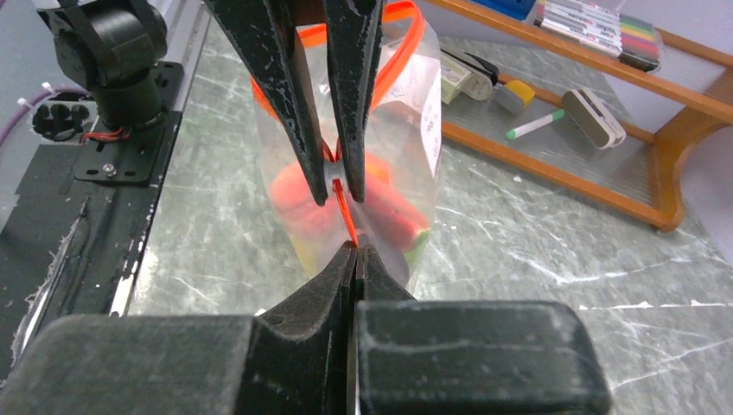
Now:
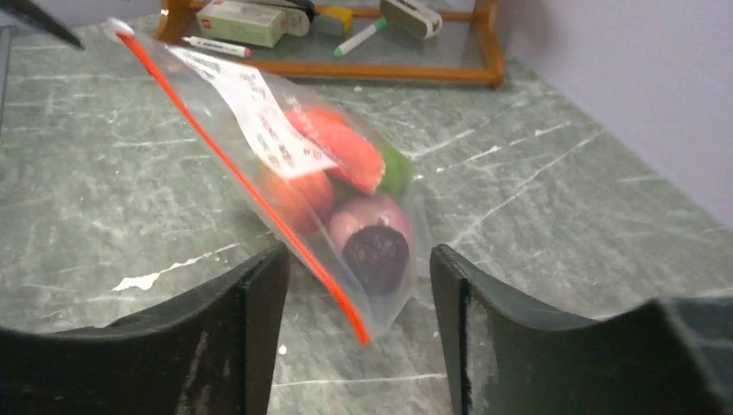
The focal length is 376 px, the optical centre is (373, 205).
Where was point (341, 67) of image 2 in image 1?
[511, 152]
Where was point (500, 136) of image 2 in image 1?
[652, 291]
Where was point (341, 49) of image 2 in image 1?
[515, 132]
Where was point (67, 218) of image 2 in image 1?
[224, 220]
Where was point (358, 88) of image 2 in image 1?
[517, 178]
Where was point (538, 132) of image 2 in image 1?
[694, 303]
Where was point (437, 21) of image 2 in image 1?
[621, 136]
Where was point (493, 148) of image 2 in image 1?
[643, 303]
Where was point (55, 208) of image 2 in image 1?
[215, 205]
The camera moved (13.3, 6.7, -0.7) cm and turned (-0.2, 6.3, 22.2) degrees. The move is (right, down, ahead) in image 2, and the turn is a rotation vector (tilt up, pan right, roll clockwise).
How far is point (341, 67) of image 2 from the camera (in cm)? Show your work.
Same point in image 1: (511, 152)
Lens distortion: small
With the camera's turn undone = (511, 152) rotated by (0.2, -6.3, -22.2) degrees = (438, 113)
Shift in x = 438 − 341 = 97 px
Pixels from centre = 438 − 373 = 65 px
Depth = (focal length × move right − pixels from centre × move ahead) ÷ shift = (376 × 13.3 − 65 × (-0.7)) ÷ 97 = (5000.8 − (-45.5)) ÷ 97 = 5046.3 ÷ 97 = 52.0 cm
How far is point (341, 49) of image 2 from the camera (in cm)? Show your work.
Same point in image 1: (515, 132)
Lens distortion: small
With the camera's turn undone = (515, 132) rotated by (0.2, -6.3, -22.2) degrees = (434, 94)
Shift in x = 434 − 341 = 93 px
Pixels from centre = 434 − 373 = 61 px
Depth = (focal length × move right − pixels from centre × move ahead) ÷ shift = (376 × 13.3 − 61 × (-0.7)) ÷ 93 = (5000.8 − (-42.7)) ÷ 93 = 5043.5 ÷ 93 = 54.2 cm
